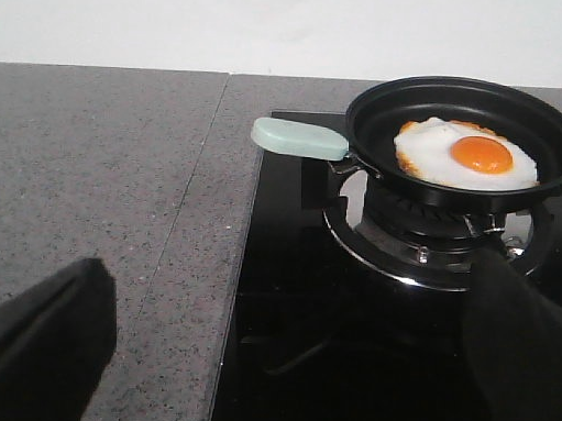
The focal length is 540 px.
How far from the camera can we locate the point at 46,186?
477 millimetres

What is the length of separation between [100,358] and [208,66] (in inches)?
23.84

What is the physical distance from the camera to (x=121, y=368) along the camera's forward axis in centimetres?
33.2

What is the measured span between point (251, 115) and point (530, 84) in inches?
13.72

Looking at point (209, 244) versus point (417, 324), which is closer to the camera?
point (417, 324)

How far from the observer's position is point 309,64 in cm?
65.4

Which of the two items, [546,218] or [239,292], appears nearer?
[239,292]

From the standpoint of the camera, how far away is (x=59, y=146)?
1.736ft

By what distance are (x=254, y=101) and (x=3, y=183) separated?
0.264m

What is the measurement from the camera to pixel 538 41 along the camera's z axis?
0.611m

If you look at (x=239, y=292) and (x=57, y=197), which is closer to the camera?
(x=239, y=292)

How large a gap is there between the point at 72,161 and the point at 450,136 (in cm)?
33.8

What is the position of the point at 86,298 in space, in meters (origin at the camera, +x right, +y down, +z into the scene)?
(-0.033, 0.015, 0.094)

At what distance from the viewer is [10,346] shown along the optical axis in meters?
0.076

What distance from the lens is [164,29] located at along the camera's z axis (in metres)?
0.640

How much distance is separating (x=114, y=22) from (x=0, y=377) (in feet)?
2.090

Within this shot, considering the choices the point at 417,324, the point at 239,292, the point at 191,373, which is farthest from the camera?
the point at 239,292

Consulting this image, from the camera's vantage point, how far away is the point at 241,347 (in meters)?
0.338

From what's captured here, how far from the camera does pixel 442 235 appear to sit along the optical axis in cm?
38.2

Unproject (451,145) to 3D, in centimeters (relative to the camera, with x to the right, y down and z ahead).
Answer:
(12.5, -4.7, 38.8)

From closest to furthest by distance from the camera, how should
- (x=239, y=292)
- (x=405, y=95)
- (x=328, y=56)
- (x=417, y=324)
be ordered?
(x=417, y=324) < (x=239, y=292) < (x=405, y=95) < (x=328, y=56)

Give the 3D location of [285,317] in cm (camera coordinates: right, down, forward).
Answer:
(0.3, 6.9, 35.7)

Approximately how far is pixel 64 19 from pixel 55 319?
647 mm
